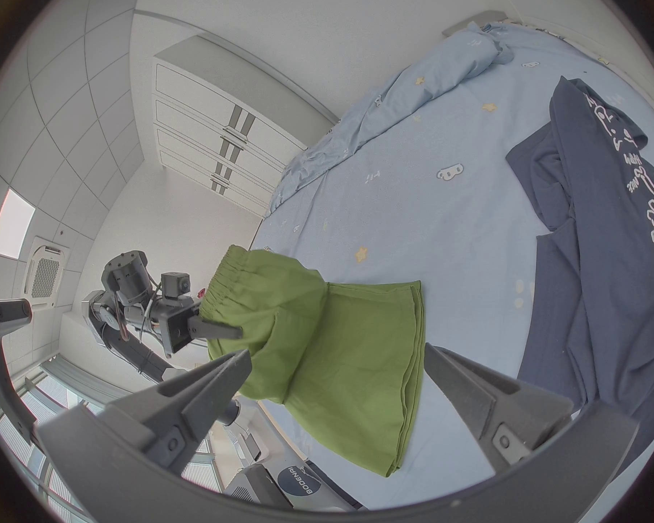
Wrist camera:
From the look of it, the spot at pixel (x=233, y=177) is 189.4 cm from the camera.
Along the camera's viewing axis, the spot at pixel (x=256, y=210) is 250.8 cm out.
Comparing the spot at pixel (x=310, y=375) and the spot at pixel (x=344, y=391), the more distant object is the spot at pixel (x=310, y=375).
Measured point to point, the spot at pixel (x=310, y=375) and the spot at pixel (x=184, y=297) are 25.6 cm apart.
From where the picture was taken, the spot at pixel (x=184, y=297) is about 22.8 cm away.
Taking depth into account, the spot at pixel (x=256, y=210) and the spot at pixel (x=301, y=204) are 191.8 cm apart.
The spot at pixel (x=337, y=177) has a depth from the camera of 66.3 cm.
